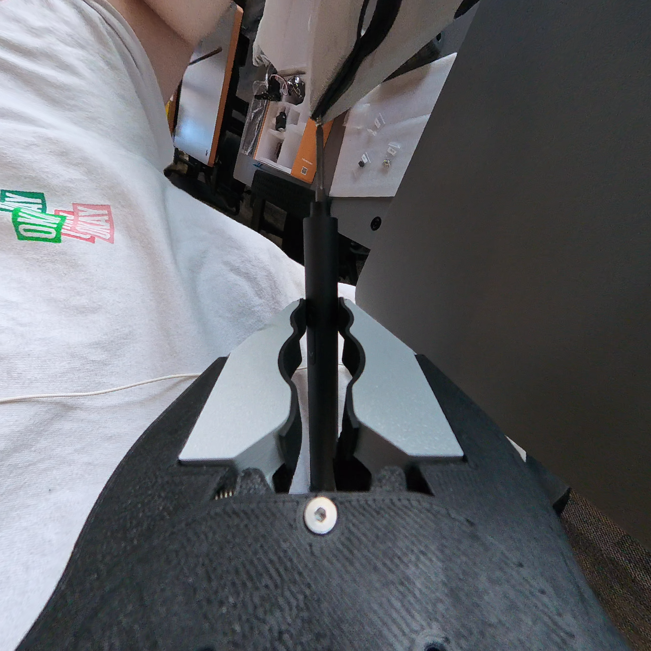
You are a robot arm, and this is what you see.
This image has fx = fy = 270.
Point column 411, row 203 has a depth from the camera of 18.3 centimeters.
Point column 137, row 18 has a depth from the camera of 22.7 centimeters.
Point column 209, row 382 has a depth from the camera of 8.4 centimeters.
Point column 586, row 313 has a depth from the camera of 11.6 centimeters.
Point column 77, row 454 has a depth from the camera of 12.6 centimeters.
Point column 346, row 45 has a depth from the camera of 10.0 centimeters.
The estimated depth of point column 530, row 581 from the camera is 4.2 centimeters.
